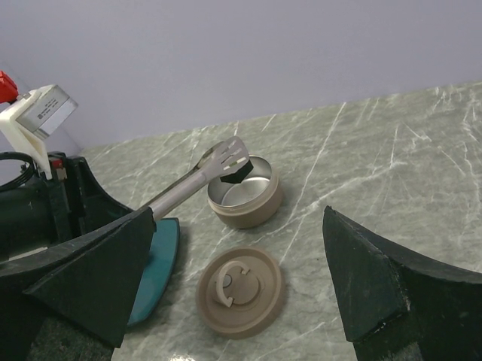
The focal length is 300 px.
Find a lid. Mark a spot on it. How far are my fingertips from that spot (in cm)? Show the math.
Where the fingertips would meet: pixel (236, 215), depth ≈ 14.9 cm
Lid: pixel (239, 293), depth ≈ 36.3 cm
Forward = object depth - fingertip depth = 36.3 - 14.9 = 21.4 cm
Right of the fingertips ≈ -0.3 cm
Down from the fingertips ≈ 12.3 cm
Straight-line distance = √(forward² + right² + down²) = √(21.4² + (-0.3)² + 12.3²) = 24.7 cm
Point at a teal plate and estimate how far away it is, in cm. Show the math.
Pixel: (163, 252)
Edges: (143, 320), (172, 218)
Span in pixels = √((172 - 143)² + (320 - 218)²) = 106 px
Real span ≈ 16.2 cm
Depth = focal length × real span / span in pixels = 300 × 16.2 / 106 = 45.8 cm
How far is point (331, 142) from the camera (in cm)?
52.9
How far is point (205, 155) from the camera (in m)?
0.396
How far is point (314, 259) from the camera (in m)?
0.379
